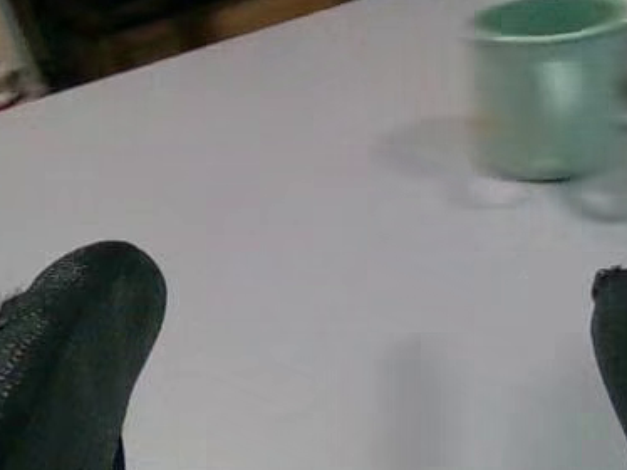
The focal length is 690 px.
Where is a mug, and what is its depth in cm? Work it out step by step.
Location: (550, 52)
Edge pixels: (475, 88), (622, 88)
Span in pixels = 622 - 475 = 147 px
True span ≈ 7.2 cm
Depth = focal length × true span / span in pixels = 690 × 7.2 / 147 = 33.8 cm
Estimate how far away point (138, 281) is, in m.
0.094
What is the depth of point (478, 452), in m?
0.223
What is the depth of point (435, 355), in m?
0.265
